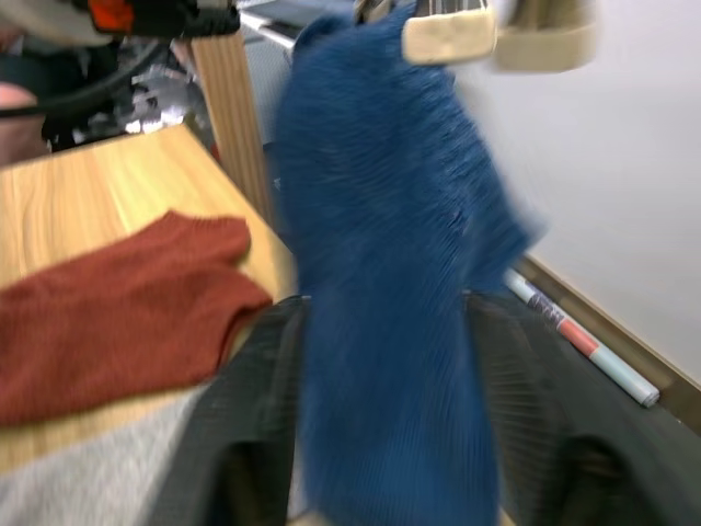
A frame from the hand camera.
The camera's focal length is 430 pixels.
How far back from the lens is the spot at pixel (172, 358), in cm? Number only. -> 27.0
Now determine: the spot at pixel (84, 345) or the spot at pixel (253, 456), which is farther from the camera? -> spot at pixel (84, 345)
Need depth of the spot at pixel (199, 194) from the camera. Report lengths in cm. Number only. -> 41.6
So how far away from us is the spot at pixel (30, 449) in this picture, in cm? Number only. -> 23.3
what depth is the spot at pixel (543, 312) at
Report lengths in cm. Number only. -> 108.7
What distance separates the spot at pixel (157, 361) from the camera, in cm? Number only. -> 26.9
Any idea how far the spot at pixel (172, 358) is from the spot at pixel (157, 361), in cm? Number only. -> 0.9
